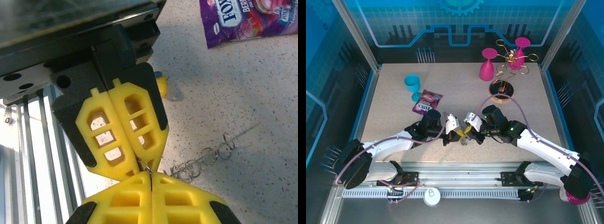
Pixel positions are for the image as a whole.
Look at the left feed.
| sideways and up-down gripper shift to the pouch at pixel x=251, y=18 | 6.6 inches to the right / 3.2 inches up |
